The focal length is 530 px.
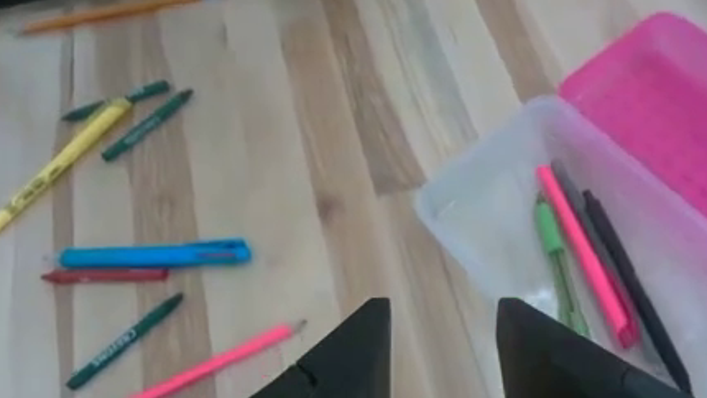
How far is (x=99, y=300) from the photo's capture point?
37.6cm

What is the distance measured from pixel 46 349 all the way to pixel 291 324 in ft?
0.54

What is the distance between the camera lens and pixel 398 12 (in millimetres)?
477

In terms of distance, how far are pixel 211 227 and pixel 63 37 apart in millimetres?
251

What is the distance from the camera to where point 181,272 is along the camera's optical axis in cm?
38.0

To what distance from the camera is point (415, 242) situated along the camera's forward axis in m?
0.37

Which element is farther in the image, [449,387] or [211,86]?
[211,86]

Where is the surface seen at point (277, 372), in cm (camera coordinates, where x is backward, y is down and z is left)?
(-34.0, 11.1, 4.8)

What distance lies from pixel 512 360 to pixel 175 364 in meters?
0.30

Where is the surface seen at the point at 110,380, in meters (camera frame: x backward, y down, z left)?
(-0.349, 0.117, 0.156)

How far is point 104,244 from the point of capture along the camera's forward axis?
397 millimetres

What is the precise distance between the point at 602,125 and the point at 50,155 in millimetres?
431

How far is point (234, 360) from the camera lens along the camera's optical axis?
344 millimetres

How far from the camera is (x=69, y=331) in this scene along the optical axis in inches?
14.49

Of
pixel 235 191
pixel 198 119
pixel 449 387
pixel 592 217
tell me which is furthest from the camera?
pixel 198 119

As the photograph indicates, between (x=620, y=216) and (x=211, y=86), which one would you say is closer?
(x=620, y=216)

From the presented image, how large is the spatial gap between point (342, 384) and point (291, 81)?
1.329 ft

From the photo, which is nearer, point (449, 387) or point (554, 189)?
point (449, 387)

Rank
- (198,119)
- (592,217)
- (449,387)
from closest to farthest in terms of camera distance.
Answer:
(449,387), (592,217), (198,119)

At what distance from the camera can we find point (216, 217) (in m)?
0.40

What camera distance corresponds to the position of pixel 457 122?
0.41 meters

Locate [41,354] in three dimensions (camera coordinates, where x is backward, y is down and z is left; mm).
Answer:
(-363, 103, 206)

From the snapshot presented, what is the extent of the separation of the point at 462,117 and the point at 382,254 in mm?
130
